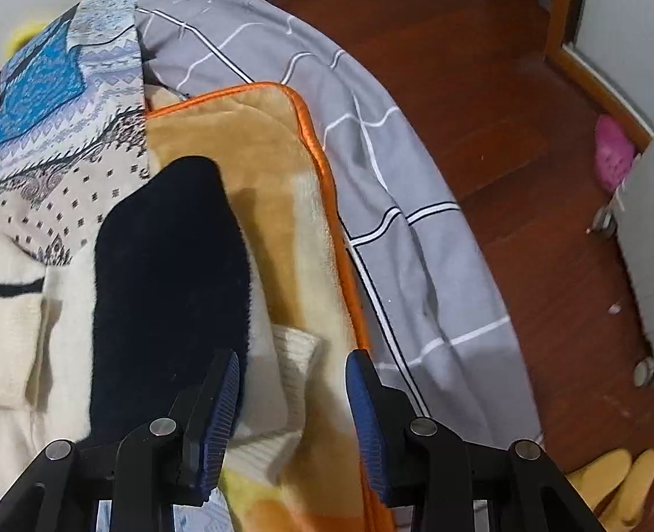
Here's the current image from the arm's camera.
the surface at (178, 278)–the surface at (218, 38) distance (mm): 278
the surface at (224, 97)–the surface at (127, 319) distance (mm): 195
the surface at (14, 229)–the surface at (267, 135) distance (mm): 234
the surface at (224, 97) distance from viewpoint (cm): 25
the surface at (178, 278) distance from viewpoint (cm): 15
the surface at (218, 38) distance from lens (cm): 29
